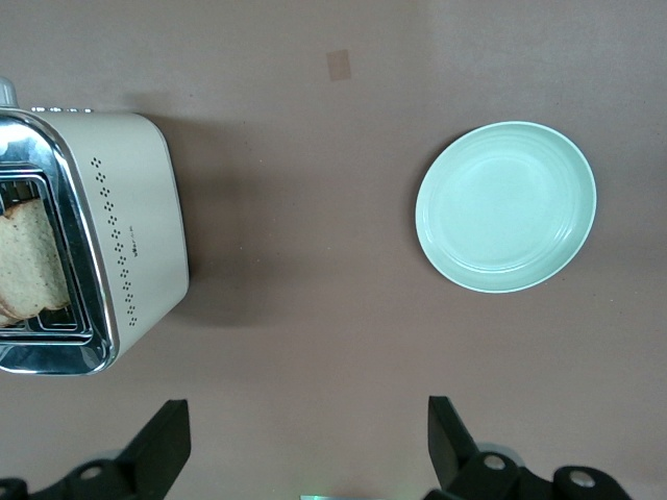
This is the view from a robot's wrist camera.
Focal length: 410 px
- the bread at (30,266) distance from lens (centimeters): 34.6
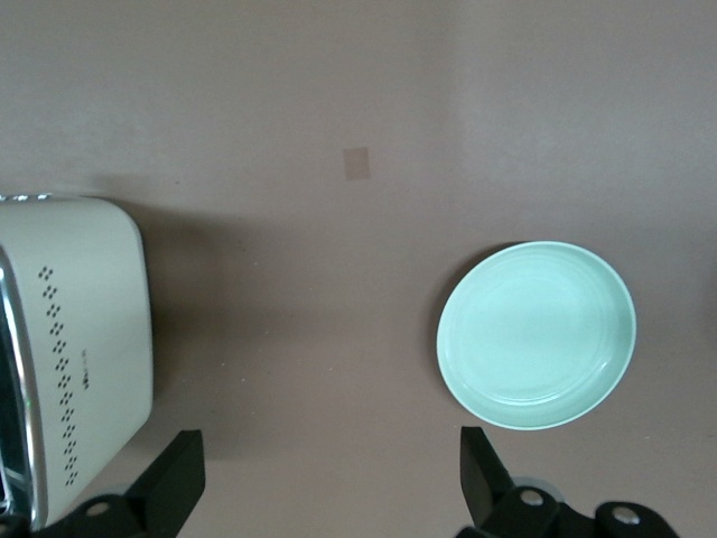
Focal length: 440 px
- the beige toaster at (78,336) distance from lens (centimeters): 32.1
